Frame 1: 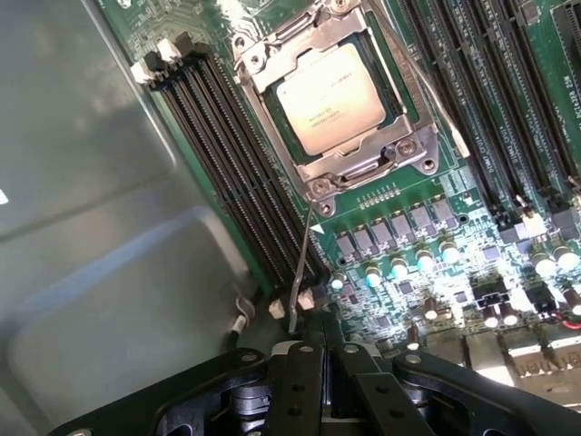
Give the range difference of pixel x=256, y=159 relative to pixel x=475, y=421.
Something like 10.7 cm.
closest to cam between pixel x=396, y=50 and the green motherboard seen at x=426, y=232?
Going with pixel x=396, y=50.
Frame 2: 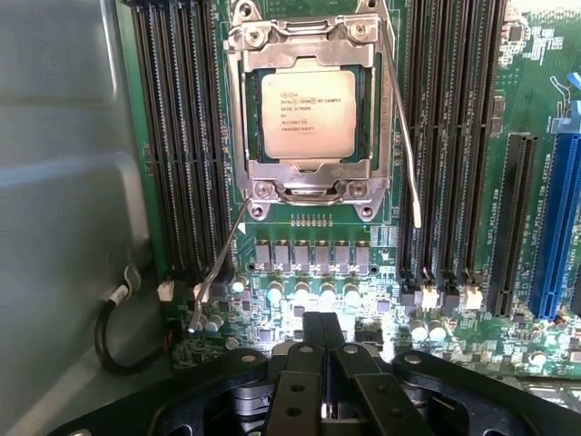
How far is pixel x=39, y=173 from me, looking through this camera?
Roughly 13.0 cm.
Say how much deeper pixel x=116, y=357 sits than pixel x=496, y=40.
Close to 2.6 cm.
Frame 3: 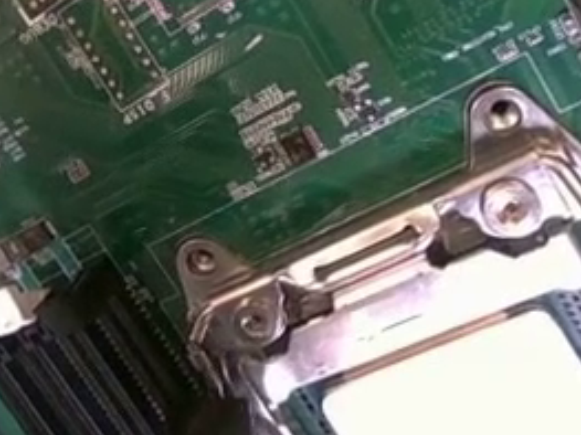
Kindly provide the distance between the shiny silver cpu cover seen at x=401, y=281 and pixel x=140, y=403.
Around 5.6 cm, point to point.
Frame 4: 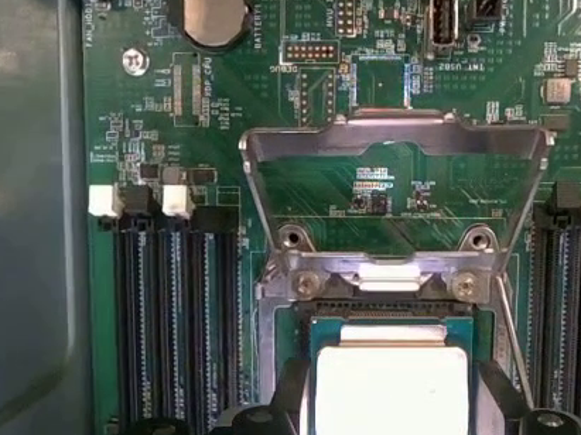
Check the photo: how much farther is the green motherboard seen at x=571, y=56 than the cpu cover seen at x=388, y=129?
5.0 cm more distance.
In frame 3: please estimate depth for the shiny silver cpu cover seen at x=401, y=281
14.7 cm or so.
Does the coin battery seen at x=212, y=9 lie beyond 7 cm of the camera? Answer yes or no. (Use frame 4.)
Yes
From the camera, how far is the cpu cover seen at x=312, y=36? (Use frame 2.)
15.4 cm, roughly.
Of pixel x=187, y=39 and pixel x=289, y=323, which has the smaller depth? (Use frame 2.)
Closer: pixel x=187, y=39
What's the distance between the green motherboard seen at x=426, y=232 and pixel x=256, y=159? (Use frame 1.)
Roughly 9.6 cm.
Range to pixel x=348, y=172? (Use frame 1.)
I'd estimate 17.5 cm.
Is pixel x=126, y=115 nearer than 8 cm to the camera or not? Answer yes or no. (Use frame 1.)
No
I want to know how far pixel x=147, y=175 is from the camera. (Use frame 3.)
Looks like 15.2 cm.
